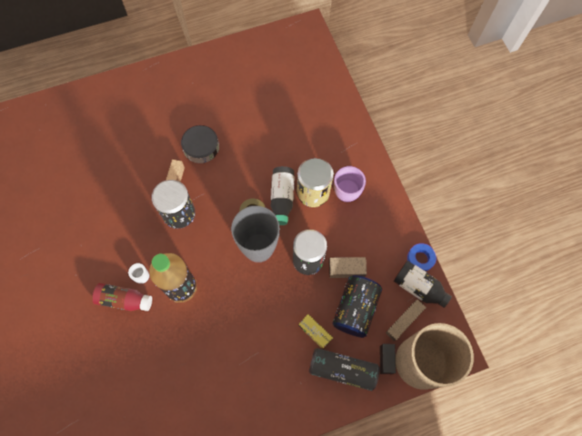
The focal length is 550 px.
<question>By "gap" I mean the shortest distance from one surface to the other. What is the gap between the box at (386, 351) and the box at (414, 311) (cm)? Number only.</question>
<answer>1.2</answer>
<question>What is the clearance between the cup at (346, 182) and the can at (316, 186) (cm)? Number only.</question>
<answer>0.7</answer>
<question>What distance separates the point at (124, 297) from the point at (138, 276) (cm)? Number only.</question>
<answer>7.0</answer>
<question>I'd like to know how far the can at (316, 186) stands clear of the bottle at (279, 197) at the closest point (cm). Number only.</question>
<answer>0.8</answer>
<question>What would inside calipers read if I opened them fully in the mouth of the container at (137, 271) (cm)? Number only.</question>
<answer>2.6</answer>
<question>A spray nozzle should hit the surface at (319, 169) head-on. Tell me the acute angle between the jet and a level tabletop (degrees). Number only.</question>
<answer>90</answer>
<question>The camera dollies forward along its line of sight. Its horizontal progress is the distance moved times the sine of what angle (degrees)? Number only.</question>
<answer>20</answer>
